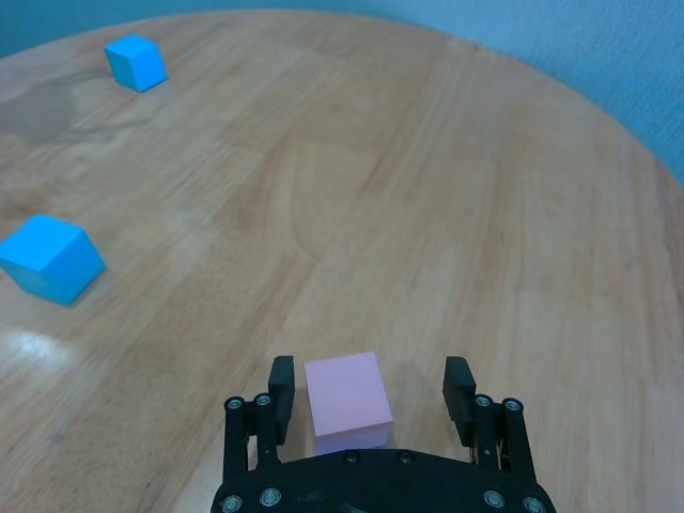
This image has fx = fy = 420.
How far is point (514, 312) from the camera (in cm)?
22.7
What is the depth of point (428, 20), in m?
0.464
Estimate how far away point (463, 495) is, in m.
0.096
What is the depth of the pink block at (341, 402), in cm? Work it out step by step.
Actual span ~ 3.0 cm
Opposite edges: (310, 407), (386, 397)
Span in pixels = sqrt((386 - 310)**2 + (407 - 397)**2) = 77 px
Depth = focal length * actual span / span in pixels = 420 * 3.0 / 77 = 16.4 cm
